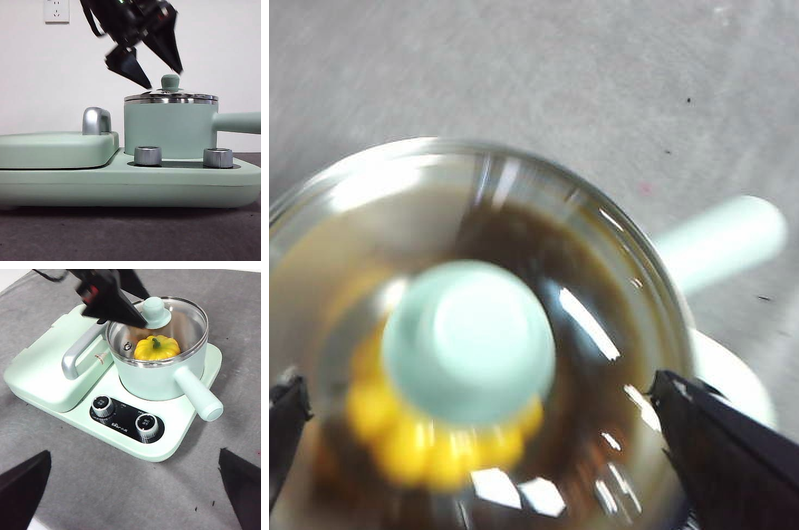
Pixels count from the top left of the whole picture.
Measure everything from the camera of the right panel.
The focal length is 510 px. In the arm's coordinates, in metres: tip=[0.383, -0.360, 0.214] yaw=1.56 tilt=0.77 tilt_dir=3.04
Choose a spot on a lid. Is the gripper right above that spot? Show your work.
Lid: at (441, 336)
Going straight down, the gripper lands at: (483, 393)
Gap right in the picture ≈ -0.011 m
Gap up in the picture ≈ 0.013 m
Picture right, in the arm's axes = (cos(yaw), sin(yaw)) = (cos(1.56), sin(1.56)) = (0.011, 1.000)
Picture up, in the arm's axes = (-sin(yaw), cos(yaw)) = (-1.000, 0.011)
Move = gap right · picture right + gap up · picture up = -0.011 · (0.011, 1.000) + 0.013 · (-1.000, 0.011) = (-0.013, -0.011) m
New position = tip + move = (0.383, -0.360) + (-0.013, -0.011) = (0.370, -0.371) m
Distance to move = √((-0.013)² + (-0.011)²) = 0.017 m
Lined up (within 0.02 m)? 0.017 < 0.02, so yes
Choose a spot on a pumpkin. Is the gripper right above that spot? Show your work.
Pumpkin: at (419, 436)
Going straight down, the gripper lands at: (483, 393)
Gap right in the picture ≈ -0.017 m
Gap up in the picture ≈ -0.007 m
Picture right, in the arm's axes = (cos(yaw), sin(yaw)) = (cos(1.56), sin(1.56)) = (0.011, 1.000)
Picture up, in the arm's axes = (-sin(yaw), cos(yaw)) = (-1.000, 0.011)
Move = gap right · picture right + gap up · picture up = -0.017 · (0.011, 1.000) + (-0.007) · (-1.000, 0.011) = (0.007, -0.017) m
New position = tip + move = (0.383, -0.360) + (0.007, -0.017) = (0.390, -0.377) m
Distance to move = √(0.007² + (-0.017)²) = 0.018 m
Lined up (within 0.02 m)? 0.018 < 0.02, so yes
